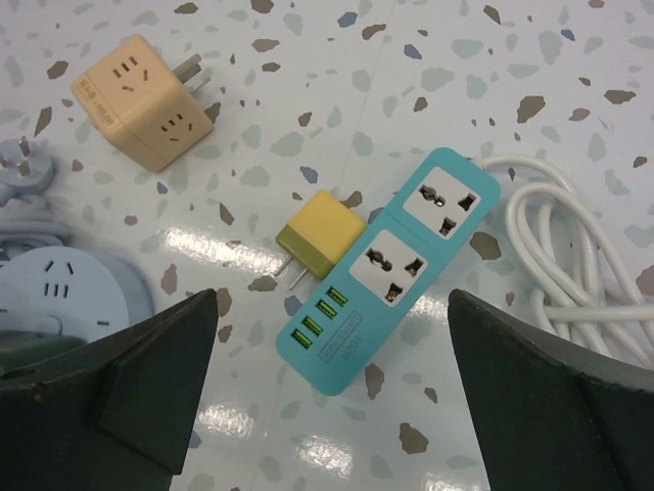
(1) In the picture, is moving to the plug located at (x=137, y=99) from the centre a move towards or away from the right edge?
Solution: Away from.
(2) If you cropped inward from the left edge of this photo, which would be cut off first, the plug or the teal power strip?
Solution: The plug.
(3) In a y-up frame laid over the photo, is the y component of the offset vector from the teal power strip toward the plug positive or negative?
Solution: Positive.
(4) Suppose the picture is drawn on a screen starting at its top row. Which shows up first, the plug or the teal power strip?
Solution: The plug.
